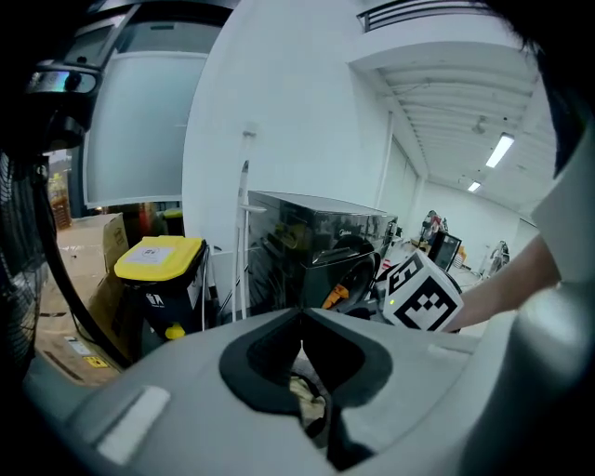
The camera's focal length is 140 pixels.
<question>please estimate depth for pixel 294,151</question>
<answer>approx. 92.8 centimeters</answer>
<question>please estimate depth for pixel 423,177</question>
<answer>approx. 365.0 centimeters</answer>
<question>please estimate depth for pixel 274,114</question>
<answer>approx. 73.9 centimeters</answer>
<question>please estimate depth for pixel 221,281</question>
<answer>approx. 76.9 centimeters</answer>
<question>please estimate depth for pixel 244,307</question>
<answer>approx. 54.4 centimeters</answer>
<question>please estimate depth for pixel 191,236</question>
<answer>approx. 72.4 centimeters</answer>
